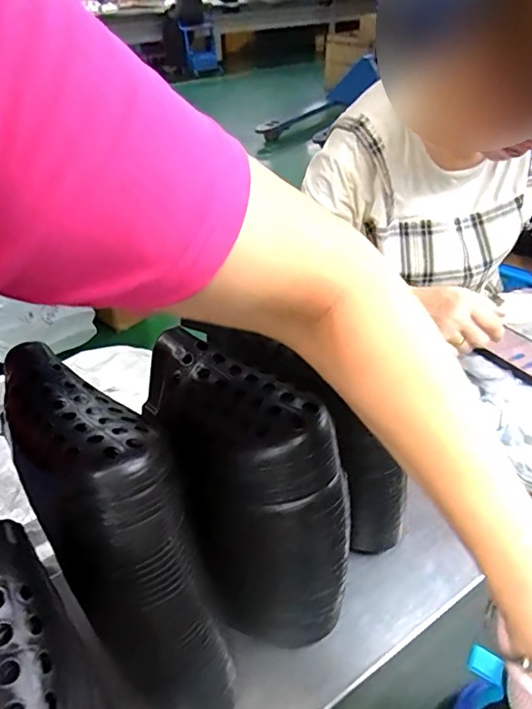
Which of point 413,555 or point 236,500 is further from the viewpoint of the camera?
point 413,555

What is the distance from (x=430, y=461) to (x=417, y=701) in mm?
290

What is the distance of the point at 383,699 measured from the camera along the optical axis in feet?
1.395

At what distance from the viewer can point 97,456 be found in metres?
0.283

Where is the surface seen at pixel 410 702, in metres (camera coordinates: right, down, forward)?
(0.121, 0.292, 0.424)

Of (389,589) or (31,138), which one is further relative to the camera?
(389,589)

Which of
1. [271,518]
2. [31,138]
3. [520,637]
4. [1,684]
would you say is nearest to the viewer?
[31,138]

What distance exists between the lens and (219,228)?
210mm

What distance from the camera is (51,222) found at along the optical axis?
176 millimetres

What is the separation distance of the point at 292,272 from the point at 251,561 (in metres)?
0.244

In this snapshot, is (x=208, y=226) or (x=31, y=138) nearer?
(x=31, y=138)

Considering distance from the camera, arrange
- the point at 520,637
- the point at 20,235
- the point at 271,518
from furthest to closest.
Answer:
the point at 271,518, the point at 520,637, the point at 20,235

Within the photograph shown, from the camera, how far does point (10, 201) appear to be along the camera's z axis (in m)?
0.168

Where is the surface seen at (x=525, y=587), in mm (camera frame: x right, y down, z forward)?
(124, 112, 243)

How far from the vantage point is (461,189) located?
0.727 meters

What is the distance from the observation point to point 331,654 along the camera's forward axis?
1.438ft

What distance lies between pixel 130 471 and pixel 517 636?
0.706 feet

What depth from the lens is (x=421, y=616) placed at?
18.08 inches

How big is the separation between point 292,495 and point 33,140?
0.867 feet

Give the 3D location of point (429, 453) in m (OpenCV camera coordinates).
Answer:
(0.083, 0.051, 0.259)

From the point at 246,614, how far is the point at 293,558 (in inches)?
3.92

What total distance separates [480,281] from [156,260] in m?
0.689

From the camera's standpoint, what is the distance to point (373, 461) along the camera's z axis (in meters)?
0.411
